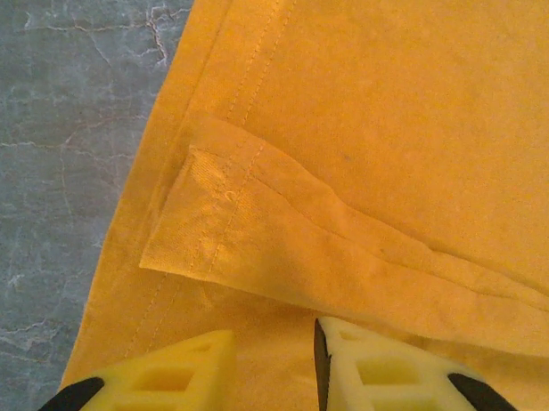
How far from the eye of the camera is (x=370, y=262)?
13.4 cm

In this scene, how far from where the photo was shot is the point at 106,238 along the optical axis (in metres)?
0.129

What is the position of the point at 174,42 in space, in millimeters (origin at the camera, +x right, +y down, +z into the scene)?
(-38, -61, 130)

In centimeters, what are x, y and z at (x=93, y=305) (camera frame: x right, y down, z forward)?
(-6.8, 3.7, 12.9)

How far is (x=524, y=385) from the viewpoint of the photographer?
145mm

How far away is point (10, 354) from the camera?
0.127 metres

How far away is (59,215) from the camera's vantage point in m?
0.127

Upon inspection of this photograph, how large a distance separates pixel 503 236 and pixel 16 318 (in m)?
0.195

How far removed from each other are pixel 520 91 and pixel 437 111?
3.8 centimetres

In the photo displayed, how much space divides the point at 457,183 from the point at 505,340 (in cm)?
6.6

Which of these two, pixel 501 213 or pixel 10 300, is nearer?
pixel 10 300

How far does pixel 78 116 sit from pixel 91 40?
28 mm

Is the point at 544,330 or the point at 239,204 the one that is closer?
the point at 239,204

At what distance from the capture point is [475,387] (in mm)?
61

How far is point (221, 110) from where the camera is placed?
0.132 metres

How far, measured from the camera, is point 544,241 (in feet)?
0.492

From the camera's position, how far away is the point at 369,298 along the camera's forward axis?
13.2cm

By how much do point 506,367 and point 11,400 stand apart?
194mm

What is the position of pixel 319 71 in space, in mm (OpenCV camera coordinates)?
(17, -52, 137)

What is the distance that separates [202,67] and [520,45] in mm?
131
